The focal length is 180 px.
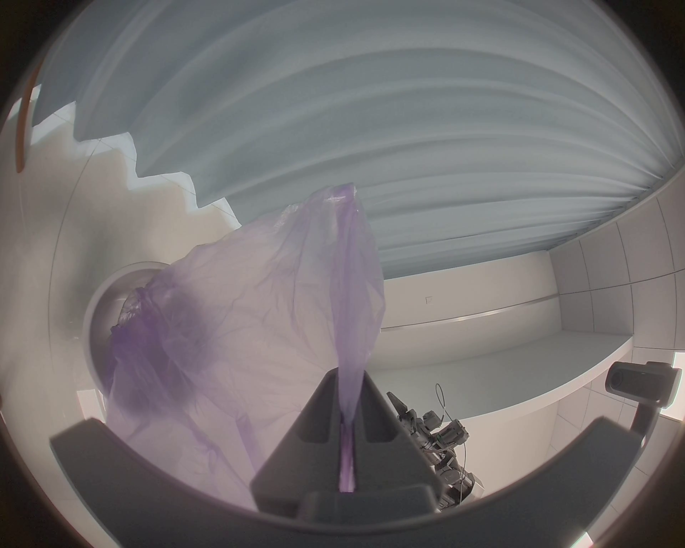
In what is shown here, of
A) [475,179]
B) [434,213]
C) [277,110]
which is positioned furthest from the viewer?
[434,213]

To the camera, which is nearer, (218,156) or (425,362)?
(218,156)

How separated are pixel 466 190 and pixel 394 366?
2.124 meters

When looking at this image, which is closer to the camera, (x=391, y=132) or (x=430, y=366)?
(x=391, y=132)

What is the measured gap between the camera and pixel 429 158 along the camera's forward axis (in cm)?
44.3

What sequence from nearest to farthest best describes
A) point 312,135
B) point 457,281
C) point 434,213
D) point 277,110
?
point 277,110 → point 312,135 → point 434,213 → point 457,281

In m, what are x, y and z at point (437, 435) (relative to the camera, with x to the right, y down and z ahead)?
(0.223, 0.377, 0.319)

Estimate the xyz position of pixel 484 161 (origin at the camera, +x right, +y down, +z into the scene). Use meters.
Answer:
(0.418, -0.335, 0.407)

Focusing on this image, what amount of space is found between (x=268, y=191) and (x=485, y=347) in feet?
8.698

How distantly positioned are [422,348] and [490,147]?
214.7 centimetres

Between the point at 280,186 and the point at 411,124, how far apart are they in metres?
0.398

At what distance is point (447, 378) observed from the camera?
5.663 ft

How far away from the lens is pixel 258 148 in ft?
1.160

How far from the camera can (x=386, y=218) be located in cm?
70.7

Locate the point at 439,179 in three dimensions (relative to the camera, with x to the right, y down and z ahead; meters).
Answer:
(0.298, -0.293, 0.489)

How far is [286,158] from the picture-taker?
37.3cm

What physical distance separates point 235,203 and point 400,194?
22.91 inches

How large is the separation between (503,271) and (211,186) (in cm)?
262.9

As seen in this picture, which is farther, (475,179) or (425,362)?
(425,362)

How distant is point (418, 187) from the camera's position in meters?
0.509

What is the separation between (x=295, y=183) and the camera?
0.512 meters

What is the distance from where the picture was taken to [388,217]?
2.295 feet

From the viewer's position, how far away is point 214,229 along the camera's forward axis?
1.861ft
